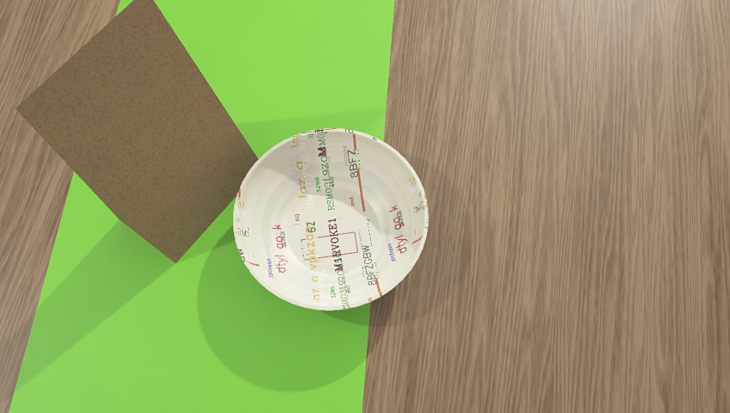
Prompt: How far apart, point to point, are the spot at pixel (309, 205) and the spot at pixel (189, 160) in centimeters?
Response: 12 cm

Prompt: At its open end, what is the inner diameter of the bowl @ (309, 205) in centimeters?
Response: 16 cm

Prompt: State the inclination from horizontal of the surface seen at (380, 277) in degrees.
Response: 39 degrees

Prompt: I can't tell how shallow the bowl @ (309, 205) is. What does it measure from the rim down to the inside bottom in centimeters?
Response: 4 cm

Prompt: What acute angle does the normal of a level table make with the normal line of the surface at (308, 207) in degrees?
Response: 0 degrees

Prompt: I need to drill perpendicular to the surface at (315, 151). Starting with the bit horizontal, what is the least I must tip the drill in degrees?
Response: 43 degrees

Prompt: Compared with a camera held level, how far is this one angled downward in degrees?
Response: 68 degrees

